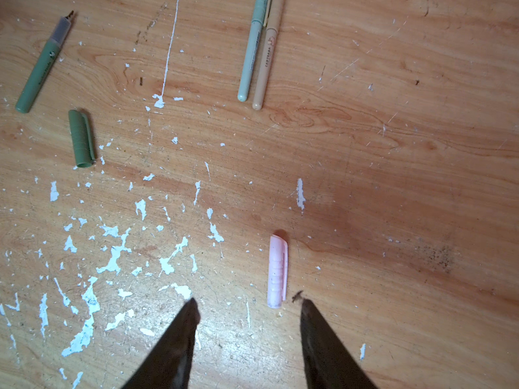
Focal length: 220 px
[request] Before grasping, in my camera's picture, do I need to go up or down to point straight at the dark green pen cap seen at x=81, y=139?
Options: up | down
[reply] up
[request] Along the approach direction, how far must the gripper still advance to reach the dark green pen cap seen at x=81, y=139?
Options: 14.0 inches | 6.4 inches
[reply] 6.4 inches
[request] How far left/right must the TCP travel to sit in line with the light green pen seen at x=252, y=54?
[reply] 0.3 inches to the right.
[request] Lateral shift needed to align the end effector with the pale pink pen cap seen at x=277, y=271?
Options: 1.1 inches to the right | 1.1 inches to the left
[reply] 1.1 inches to the right
[request] Give me the depth of the pale pink pen cap seen at x=277, y=271.
Options: 7.8 inches | 11.3 inches
[reply] 7.8 inches
[request] How far should I advance the hand so its fingertips are level with the light green pen seen at x=252, y=54?
Options: 7.9 inches | 14.6 inches
[reply] 7.9 inches
